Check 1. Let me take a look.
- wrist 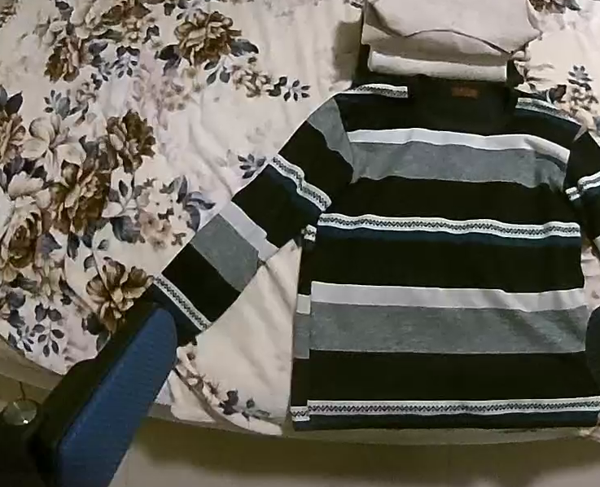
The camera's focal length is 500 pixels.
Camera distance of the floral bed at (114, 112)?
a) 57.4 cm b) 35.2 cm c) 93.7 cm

c

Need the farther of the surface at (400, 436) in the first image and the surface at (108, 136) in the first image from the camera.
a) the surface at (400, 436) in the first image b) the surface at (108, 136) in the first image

b

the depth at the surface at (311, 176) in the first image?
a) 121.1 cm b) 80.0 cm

b

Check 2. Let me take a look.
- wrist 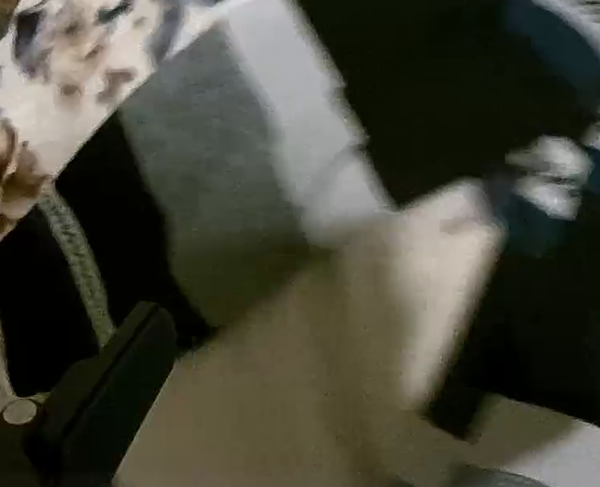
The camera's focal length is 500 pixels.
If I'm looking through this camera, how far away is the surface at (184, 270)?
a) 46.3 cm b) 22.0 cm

b

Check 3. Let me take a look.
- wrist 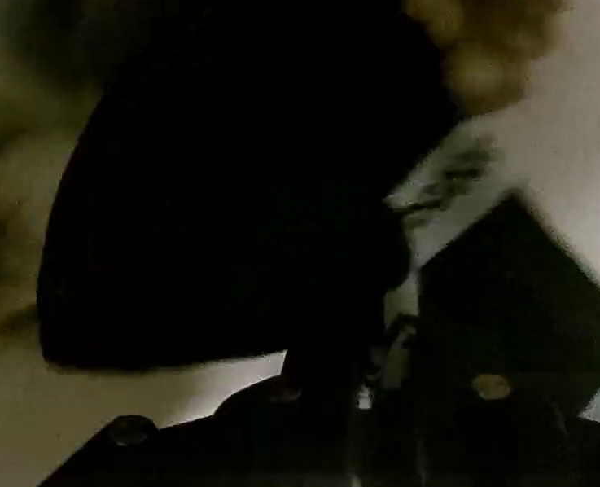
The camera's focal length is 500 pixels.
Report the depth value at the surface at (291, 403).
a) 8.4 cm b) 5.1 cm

a

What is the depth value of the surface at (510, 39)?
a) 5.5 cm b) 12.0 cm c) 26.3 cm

b

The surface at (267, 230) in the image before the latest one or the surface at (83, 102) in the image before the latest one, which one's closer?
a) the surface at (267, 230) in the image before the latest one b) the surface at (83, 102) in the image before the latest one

a

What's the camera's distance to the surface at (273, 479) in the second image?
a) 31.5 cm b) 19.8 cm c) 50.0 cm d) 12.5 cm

b

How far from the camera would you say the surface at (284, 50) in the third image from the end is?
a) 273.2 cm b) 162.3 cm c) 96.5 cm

c

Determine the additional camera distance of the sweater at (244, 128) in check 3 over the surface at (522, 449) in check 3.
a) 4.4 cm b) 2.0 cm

a

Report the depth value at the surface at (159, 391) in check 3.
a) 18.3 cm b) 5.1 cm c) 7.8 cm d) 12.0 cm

d

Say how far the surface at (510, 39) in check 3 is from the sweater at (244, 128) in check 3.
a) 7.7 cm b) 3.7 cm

a

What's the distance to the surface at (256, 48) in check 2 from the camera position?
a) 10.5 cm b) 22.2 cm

b

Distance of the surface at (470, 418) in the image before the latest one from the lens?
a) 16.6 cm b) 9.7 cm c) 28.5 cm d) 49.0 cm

a

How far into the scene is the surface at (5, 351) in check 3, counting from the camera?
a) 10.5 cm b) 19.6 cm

a

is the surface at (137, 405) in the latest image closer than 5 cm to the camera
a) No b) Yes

a

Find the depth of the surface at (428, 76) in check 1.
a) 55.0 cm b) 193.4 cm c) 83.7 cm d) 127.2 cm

c

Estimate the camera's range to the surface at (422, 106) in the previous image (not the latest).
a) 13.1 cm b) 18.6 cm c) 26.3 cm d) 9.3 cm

b

